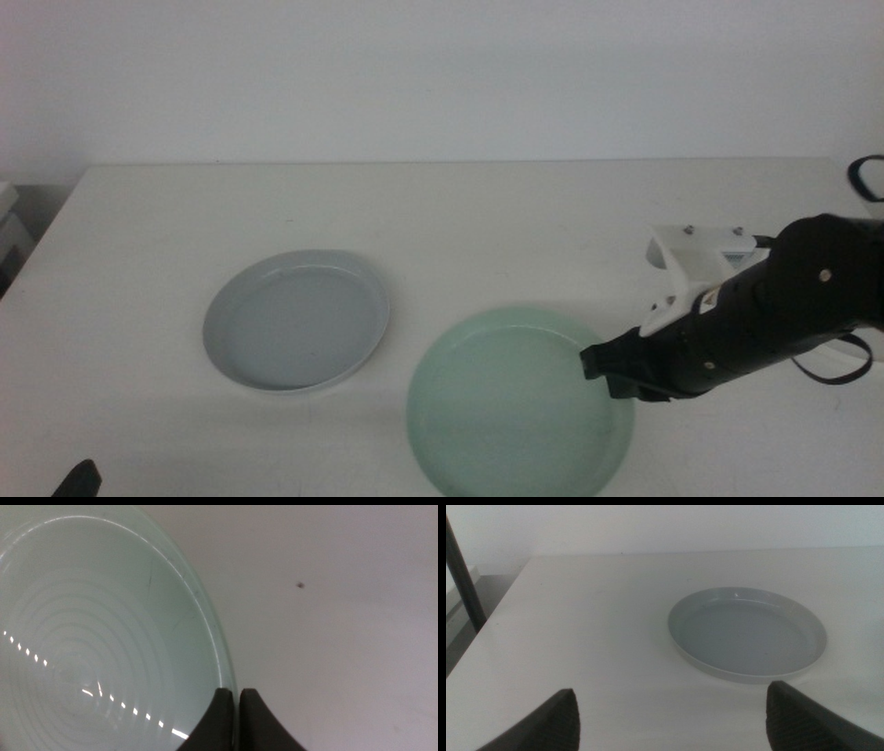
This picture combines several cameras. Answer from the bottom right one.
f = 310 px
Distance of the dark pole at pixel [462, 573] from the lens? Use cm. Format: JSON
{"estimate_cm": 37.6}
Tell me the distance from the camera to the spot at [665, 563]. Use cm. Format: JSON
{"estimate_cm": 56.8}
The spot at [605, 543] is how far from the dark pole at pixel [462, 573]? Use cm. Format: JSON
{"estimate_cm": 26.1}
